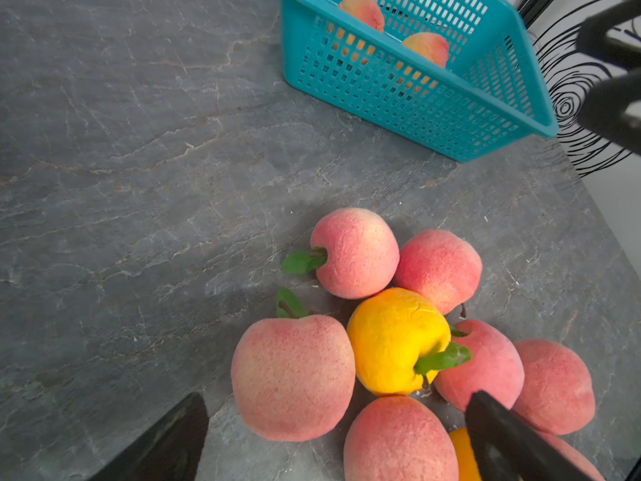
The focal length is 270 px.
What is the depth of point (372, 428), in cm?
17.9
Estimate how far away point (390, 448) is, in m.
0.168
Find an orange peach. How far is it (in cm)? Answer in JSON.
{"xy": [293, 360], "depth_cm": 15.5}
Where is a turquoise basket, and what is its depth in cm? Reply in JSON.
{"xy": [465, 108], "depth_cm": 30.4}
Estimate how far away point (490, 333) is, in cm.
23.1
